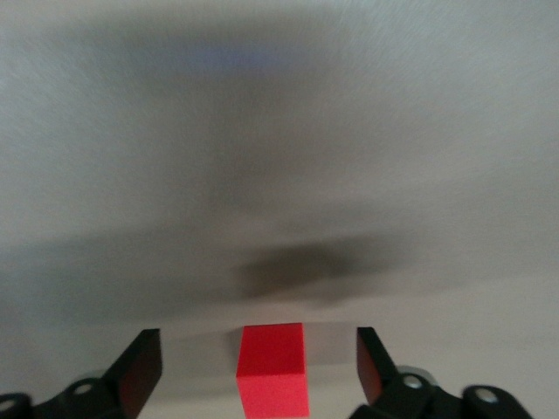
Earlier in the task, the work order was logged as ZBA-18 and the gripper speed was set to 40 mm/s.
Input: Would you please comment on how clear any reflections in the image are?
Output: The reflections on the shiny grey surface are soft and blurry.
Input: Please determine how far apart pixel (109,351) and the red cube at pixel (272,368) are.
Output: 0.111 metres
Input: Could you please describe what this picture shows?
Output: A red block sits on a smooth, shiny grey surface between two black gripper fingers, with blurry reflections on the surface.
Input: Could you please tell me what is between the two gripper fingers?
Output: A red block
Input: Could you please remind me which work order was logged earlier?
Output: The work order logged earlier was ZBA-18.
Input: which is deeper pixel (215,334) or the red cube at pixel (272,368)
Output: Pixel (215,334)
